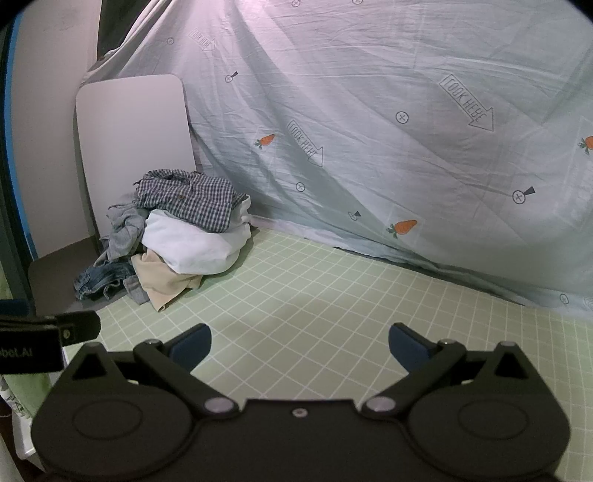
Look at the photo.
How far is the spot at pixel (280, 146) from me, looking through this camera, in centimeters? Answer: 70 centimeters or so.
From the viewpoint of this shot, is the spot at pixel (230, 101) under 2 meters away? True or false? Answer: true
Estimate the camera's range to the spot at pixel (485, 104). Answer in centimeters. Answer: 39 centimeters.
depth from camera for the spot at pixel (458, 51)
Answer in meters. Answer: That's 0.37 meters.
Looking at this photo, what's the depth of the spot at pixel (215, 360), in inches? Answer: Depth: 15 inches.
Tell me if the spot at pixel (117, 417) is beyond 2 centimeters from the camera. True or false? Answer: true
